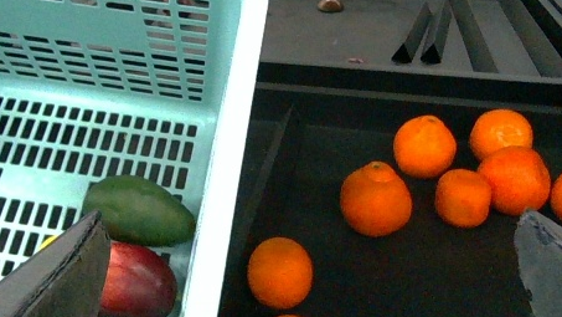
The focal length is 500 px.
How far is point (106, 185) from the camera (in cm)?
42.2
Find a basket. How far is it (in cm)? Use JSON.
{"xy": [80, 67], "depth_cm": 46.3}
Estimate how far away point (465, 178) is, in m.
0.68
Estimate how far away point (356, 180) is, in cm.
66.0
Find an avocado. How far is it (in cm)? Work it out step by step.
Pixel: (140, 214)
Endpoints: (134, 242), (145, 179)
Span in pixels = √((145 − 134)² + (242 − 179)²) = 64 px
Actual span ≈ 5.5 cm
Distance from the camera = focal length × actual span / span in pixels = 500 × 5.5 / 64 = 43.0 cm
